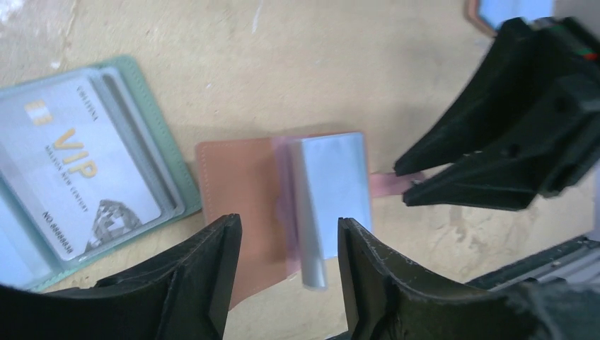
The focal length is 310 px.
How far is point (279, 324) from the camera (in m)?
0.243
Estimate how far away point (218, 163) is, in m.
0.179
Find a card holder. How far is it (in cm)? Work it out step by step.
Pixel: (102, 88)
Endpoints: (26, 83), (107, 253)
Size in the image = √((107 - 26)² + (253 - 83)²) = 188 px
True size ≈ 9.6 cm
Depth = focal length · true size / size in the image = 310 · 9.6 / 188 = 15.8 cm
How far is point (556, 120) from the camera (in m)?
0.147
